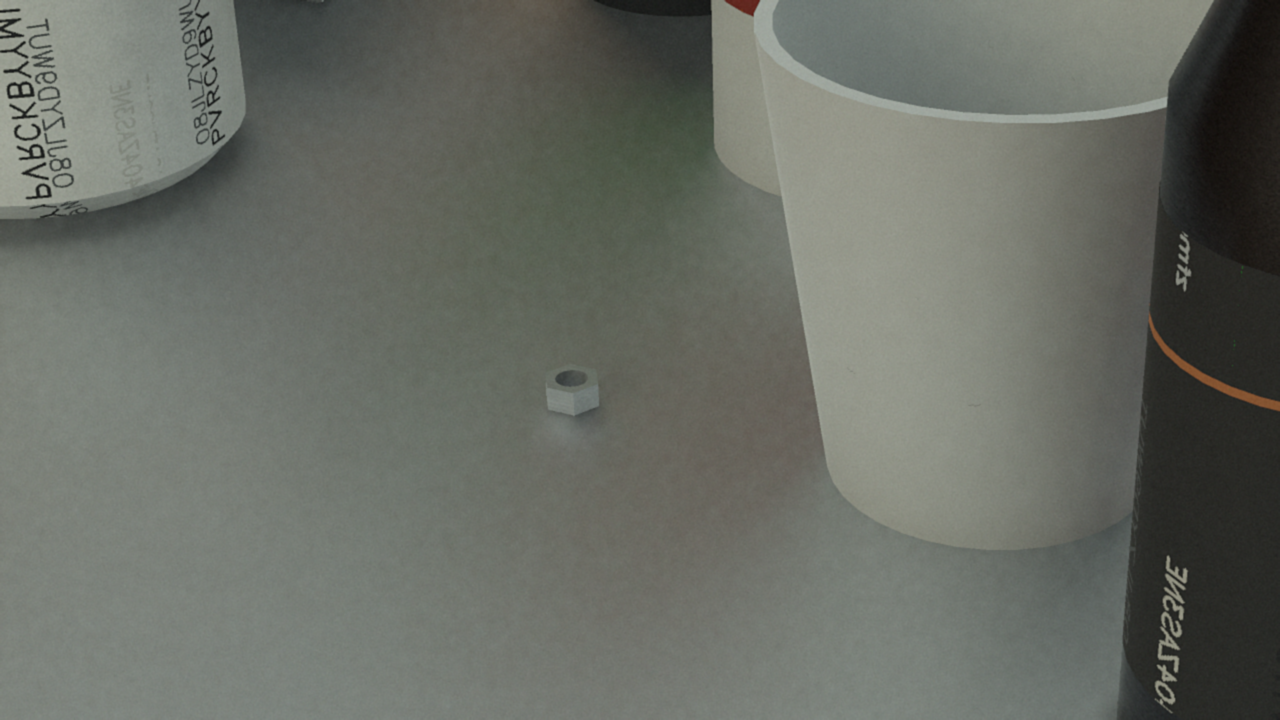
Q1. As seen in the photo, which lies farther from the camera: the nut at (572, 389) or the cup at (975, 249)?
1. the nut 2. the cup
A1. 1

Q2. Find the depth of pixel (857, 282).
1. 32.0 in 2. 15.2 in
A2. 2

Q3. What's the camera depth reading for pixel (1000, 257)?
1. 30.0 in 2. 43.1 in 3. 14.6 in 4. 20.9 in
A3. 3

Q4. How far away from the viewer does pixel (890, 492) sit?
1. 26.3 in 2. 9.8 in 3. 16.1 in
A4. 3

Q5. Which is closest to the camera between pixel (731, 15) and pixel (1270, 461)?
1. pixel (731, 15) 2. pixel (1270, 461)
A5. 2

